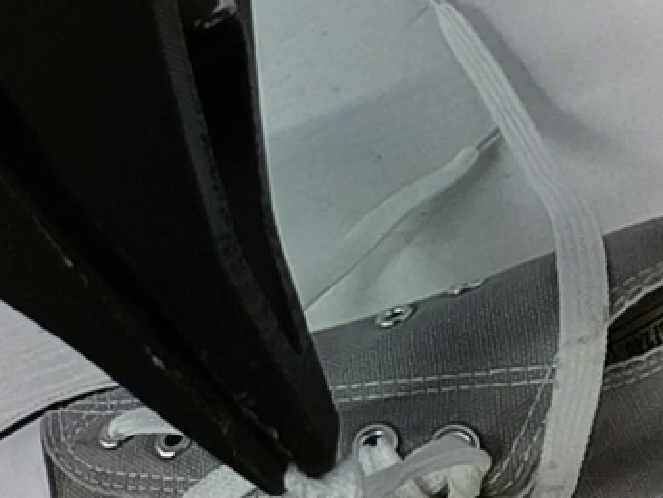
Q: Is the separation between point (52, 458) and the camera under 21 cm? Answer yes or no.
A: yes
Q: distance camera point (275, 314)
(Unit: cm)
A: 9.0 cm
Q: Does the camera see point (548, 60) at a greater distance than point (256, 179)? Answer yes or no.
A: yes
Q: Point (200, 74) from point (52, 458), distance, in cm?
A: 10.7 cm
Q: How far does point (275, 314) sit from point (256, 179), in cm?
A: 2.0 cm
